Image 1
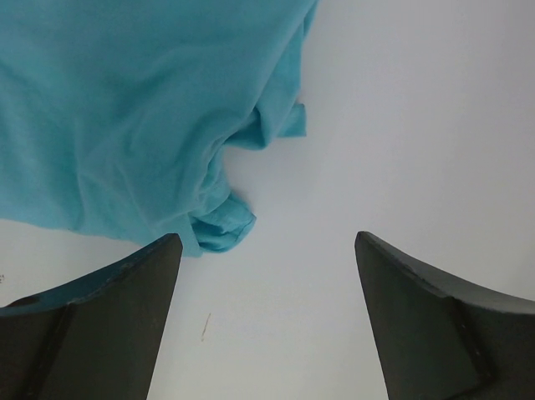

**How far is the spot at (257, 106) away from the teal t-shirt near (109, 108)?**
Close to 8.0 cm.

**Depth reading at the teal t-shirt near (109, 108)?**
That's 17.5 cm.

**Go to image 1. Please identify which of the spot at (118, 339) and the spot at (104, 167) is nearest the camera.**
The closer one is the spot at (118, 339).

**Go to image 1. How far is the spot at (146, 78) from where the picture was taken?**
Approximately 17.0 cm.

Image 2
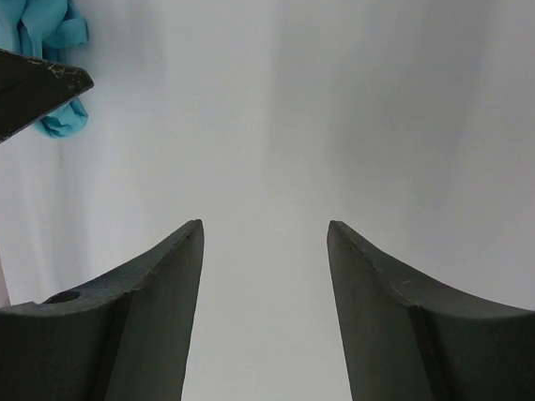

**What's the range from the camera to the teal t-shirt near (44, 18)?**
The teal t-shirt near (44, 18) sits about 33.2 cm away.

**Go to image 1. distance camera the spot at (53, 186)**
It's about 17.7 cm away.

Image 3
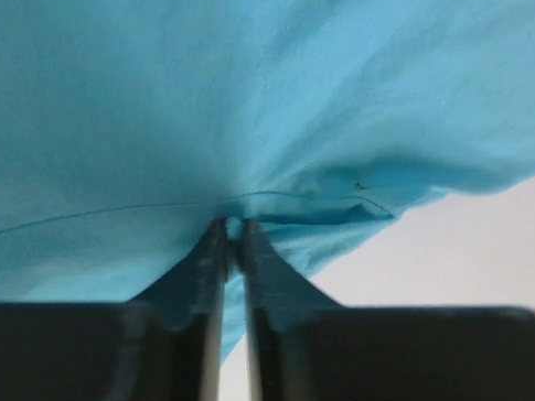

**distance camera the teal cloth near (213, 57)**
It's about 12.1 cm away.

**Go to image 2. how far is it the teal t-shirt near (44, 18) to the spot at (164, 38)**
Approximately 12.5 cm.

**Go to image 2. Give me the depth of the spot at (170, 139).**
Looks like 32.1 cm.

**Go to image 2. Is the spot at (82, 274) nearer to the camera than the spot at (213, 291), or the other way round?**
Should be the spot at (213, 291).

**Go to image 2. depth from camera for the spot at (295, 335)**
28.8 cm, roughly.

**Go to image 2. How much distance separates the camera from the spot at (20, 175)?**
Its depth is about 49.6 cm.

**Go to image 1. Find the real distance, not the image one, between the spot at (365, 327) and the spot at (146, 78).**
That's roughly 25.7 cm.

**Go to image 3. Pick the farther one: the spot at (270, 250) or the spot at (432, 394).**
The spot at (270, 250) sits farther back.

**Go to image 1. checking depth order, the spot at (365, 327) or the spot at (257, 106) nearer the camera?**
The spot at (257, 106), it seems.

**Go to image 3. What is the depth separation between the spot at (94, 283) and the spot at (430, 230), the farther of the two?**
7.4 cm, approximately.

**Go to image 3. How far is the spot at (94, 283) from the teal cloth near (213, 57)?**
Around 8.4 cm.

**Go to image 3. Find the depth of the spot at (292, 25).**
It's about 12.6 cm away.

